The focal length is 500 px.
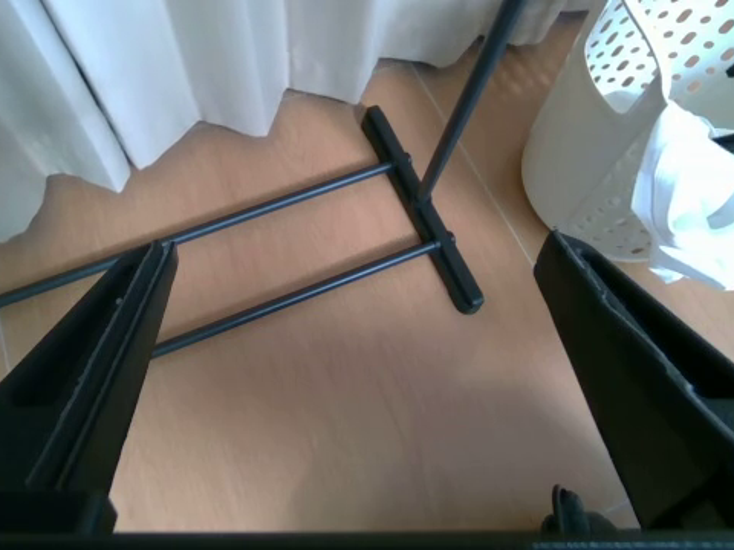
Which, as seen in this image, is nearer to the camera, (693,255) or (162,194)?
(693,255)

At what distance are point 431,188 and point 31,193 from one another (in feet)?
2.05

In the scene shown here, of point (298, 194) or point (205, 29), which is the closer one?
point (205, 29)

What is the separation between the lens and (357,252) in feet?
2.69

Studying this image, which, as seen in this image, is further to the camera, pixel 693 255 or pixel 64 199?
pixel 64 199

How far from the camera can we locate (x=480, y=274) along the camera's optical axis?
83.7cm

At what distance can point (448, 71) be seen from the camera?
0.98m

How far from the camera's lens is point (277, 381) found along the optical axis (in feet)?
2.40

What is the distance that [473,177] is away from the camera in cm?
90.2

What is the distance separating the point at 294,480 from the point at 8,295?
505 mm

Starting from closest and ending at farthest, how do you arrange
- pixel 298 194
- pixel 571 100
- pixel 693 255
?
pixel 693 255 < pixel 571 100 < pixel 298 194

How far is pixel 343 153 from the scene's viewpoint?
34.79 inches

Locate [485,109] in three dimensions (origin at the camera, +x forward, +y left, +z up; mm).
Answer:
(960, -217, 312)

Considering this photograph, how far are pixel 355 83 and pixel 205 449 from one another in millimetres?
630

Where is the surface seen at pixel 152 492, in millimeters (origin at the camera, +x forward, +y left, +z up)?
(651, 293, -296)

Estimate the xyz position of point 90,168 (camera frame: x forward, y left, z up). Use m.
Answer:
(0.718, 0.419, 0.162)

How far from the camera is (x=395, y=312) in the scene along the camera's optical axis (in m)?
0.79

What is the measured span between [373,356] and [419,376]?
74 mm

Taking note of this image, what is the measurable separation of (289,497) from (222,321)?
0.27m

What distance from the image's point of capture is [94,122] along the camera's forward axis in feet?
2.10

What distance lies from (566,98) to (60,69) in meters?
0.64

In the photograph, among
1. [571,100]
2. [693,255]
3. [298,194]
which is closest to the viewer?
[693,255]

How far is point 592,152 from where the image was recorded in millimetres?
682
